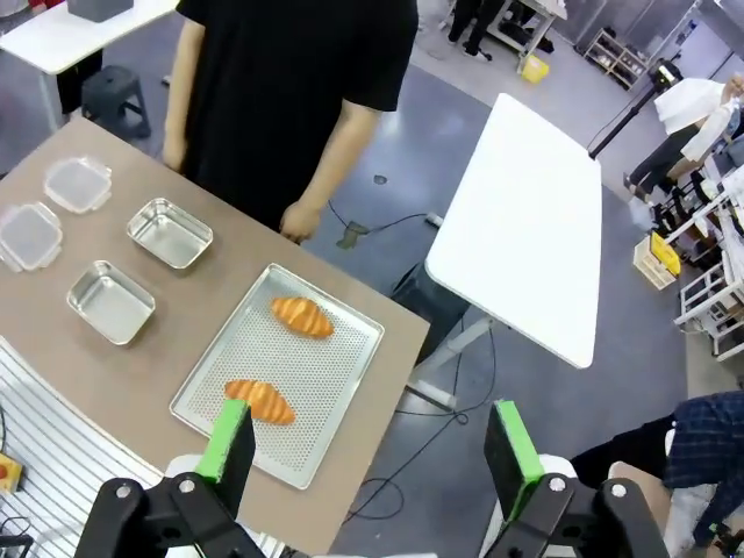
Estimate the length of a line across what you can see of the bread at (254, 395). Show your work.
True size ≈ 13.2 cm
Edges: (236, 380), (289, 423)
Size in the image = √((289 - 236)² + (423 - 380)²) = 68 px
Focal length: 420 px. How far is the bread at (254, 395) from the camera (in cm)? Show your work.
Distance = focal length · true size / size in the image = 420 · 13.2 / 68 = 81.5 cm
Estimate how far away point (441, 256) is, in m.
1.14
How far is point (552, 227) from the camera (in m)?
1.38
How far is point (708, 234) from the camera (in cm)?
293.0
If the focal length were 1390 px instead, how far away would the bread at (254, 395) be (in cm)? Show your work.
Distance = focal length · true size / size in the image = 1390 · 13.2 / 68 = 269.8 cm
